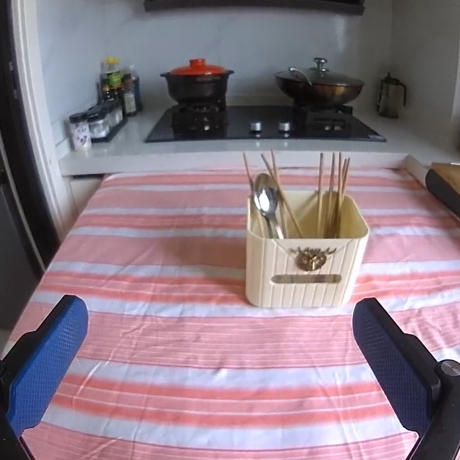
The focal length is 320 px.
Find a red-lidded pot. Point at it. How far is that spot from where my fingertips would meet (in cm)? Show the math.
Where the fingertips would meet: pixel (217, 291), depth ≈ 13.1 cm
Red-lidded pot: pixel (196, 83), depth ≈ 93.5 cm
Ahead = object depth − fingertip depth = 93.5 − 13.1 = 80.4 cm
Right of the fingertips ≈ -6.8 cm
Down from the fingertips ≈ -42.6 cm
Distance = √(ahead² + right² + down²) = √(80.4² + (-6.8)² + (-42.6)²) = 91.2 cm
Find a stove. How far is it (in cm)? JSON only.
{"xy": [214, 120], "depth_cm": 99.8}
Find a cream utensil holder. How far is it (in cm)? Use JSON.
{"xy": [307, 271], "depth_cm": 38.9}
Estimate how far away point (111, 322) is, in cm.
40.8
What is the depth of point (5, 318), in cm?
111.5
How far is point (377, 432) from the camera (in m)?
0.250
